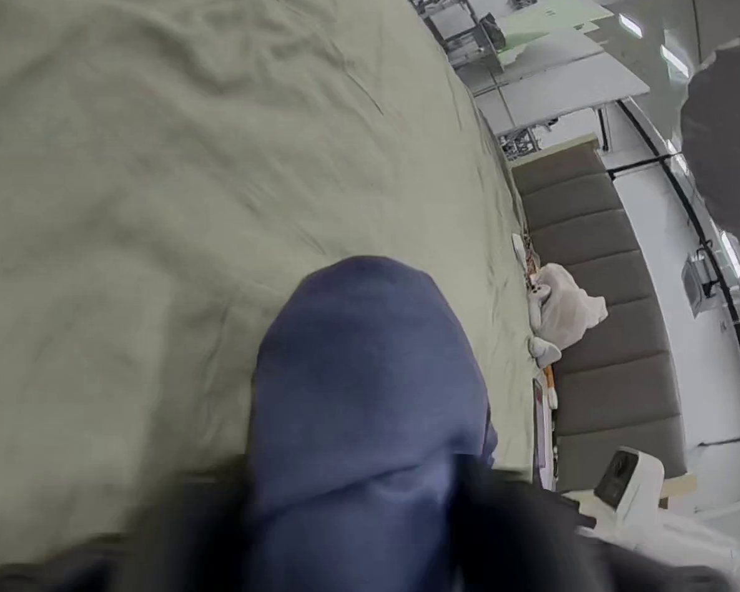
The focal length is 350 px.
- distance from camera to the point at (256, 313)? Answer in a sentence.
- The depth is 12.0 centimetres.
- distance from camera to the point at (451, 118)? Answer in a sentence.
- The depth is 56.1 centimetres.
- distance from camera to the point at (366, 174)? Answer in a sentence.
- The depth is 22.1 centimetres.
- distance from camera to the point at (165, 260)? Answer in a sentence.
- The depth is 9.4 centimetres.
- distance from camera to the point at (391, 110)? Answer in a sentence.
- The depth is 30.4 centimetres.
